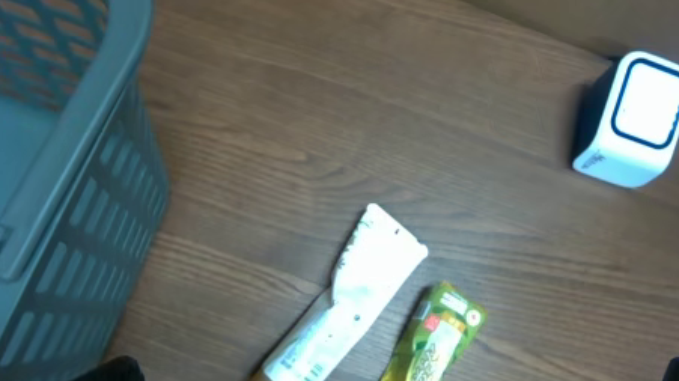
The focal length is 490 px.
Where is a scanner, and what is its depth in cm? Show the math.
Pixel: (637, 118)
Endpoints: (609, 183), (651, 54)
Span in pixels = sqrt((651 - 609)^2 + (183 - 54)^2) = 136 px
True span: about 14.2 cm
Distance from the camera = focal length * true span / span in pixels = 490 * 14.2 / 136 = 51.2 cm
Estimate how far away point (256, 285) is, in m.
0.463
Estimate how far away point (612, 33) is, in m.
0.575
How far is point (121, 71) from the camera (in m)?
0.209
